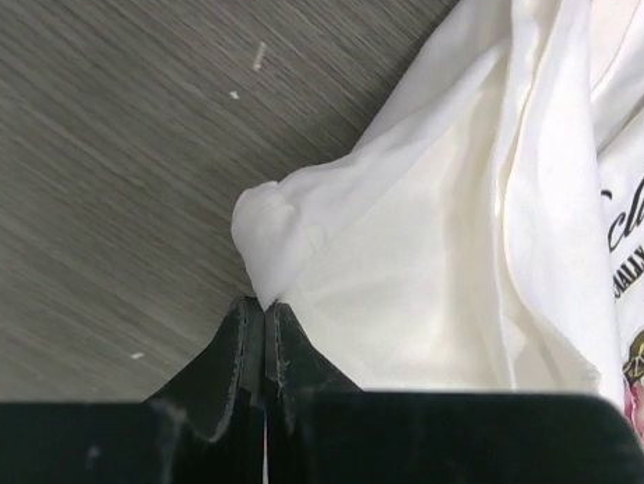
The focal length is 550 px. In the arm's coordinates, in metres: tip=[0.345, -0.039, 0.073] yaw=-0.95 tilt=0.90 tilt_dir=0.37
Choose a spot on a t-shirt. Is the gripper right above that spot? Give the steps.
T-shirt: pixel (514, 234)
Going straight down, the gripper lands at: (217, 297)
Gap right in the picture ≈ 0.102 m
Gap up in the picture ≈ 0.024 m
Picture right, in the arm's axes = (cos(yaw), sin(yaw)) = (cos(-0.95), sin(-0.95)) = (0.582, -0.813)
Picture up, in the arm's axes = (-sin(yaw), cos(yaw)) = (0.813, 0.582)
Move = gap right * picture right + gap up * picture up = 0.102 * (0.582, -0.813) + 0.024 * (0.813, 0.582) = (0.079, -0.069) m
Target = tip + move = (0.345, -0.039) + (0.079, -0.069) = (0.424, -0.108) m
Distance to move = sqrt(0.079^2 + (-0.069)^2) = 0.105 m
Lined up (within 0.02 m)? 0.105 >= 0.02, so no
